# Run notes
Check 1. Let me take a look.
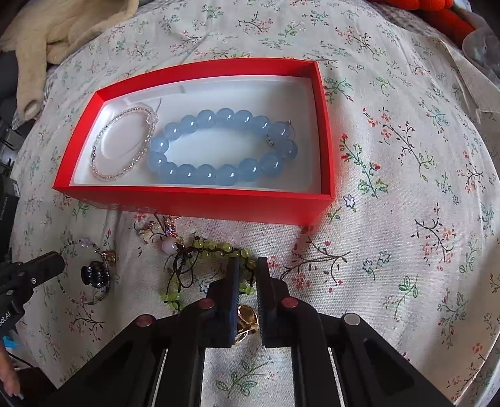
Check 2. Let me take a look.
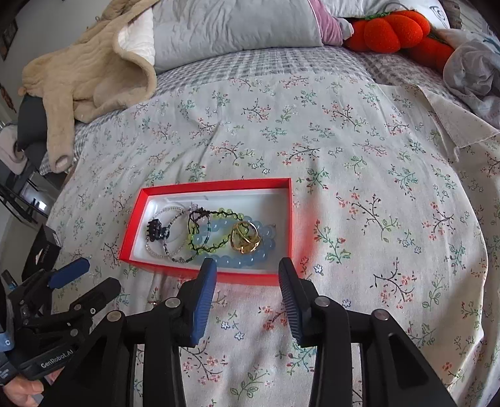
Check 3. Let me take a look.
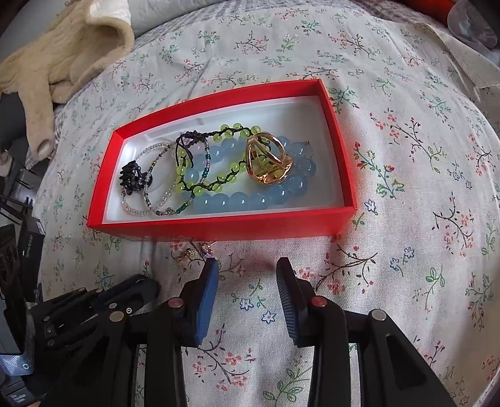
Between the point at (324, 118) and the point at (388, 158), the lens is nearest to the point at (324, 118).
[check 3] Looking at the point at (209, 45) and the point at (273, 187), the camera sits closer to the point at (273, 187).
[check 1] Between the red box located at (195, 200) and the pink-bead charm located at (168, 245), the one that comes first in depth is the red box.
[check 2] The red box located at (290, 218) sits 17 centimetres from the camera.
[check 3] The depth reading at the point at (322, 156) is 11 centimetres.
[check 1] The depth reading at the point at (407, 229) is 12 centimetres.
